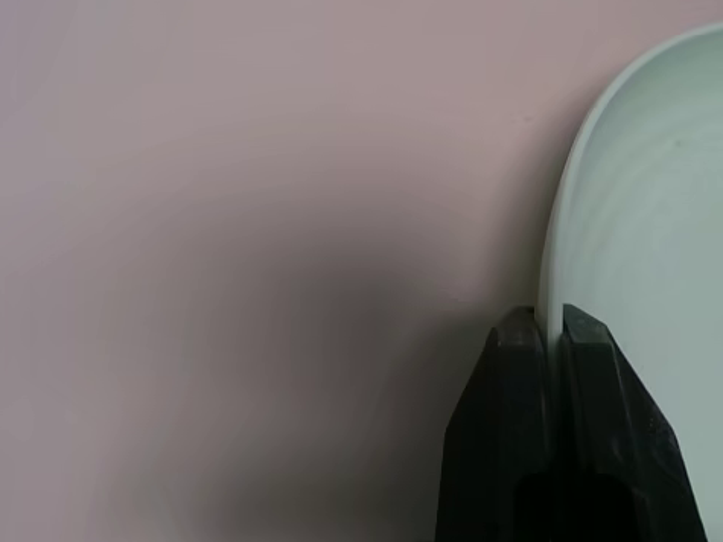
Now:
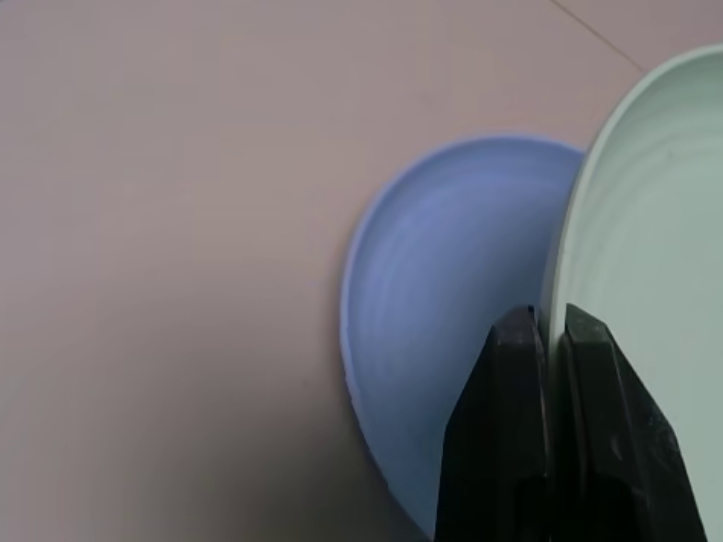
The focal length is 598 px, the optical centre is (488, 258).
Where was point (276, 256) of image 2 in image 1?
out of view
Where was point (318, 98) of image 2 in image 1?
out of view
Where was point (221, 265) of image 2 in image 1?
out of view
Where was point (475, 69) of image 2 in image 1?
out of view
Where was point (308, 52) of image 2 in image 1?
out of view
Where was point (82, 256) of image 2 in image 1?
out of view
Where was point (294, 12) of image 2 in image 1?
out of view
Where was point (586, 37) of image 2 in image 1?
out of view
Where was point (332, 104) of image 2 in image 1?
out of view
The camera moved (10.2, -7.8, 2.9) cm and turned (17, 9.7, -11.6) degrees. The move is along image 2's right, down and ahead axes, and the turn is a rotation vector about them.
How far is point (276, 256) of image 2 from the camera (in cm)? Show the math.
Same point in image 1: out of view, so can't triangulate
Depth ≈ 21.8 cm
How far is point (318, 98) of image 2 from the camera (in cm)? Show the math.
Same point in image 1: out of view, so can't triangulate
Depth ≈ 26.6 cm
